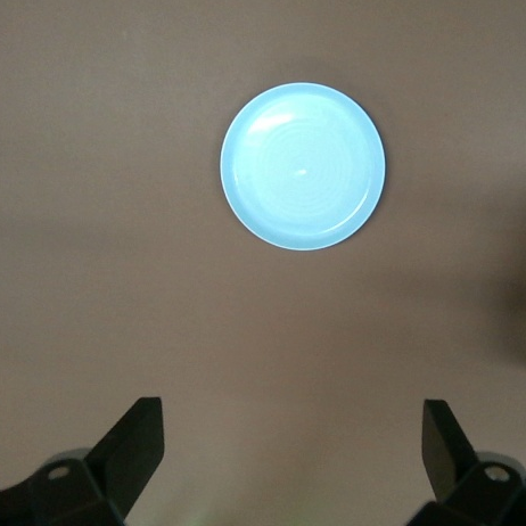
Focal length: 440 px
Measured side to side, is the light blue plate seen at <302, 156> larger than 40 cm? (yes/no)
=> no
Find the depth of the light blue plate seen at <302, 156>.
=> approx. 50.4 cm
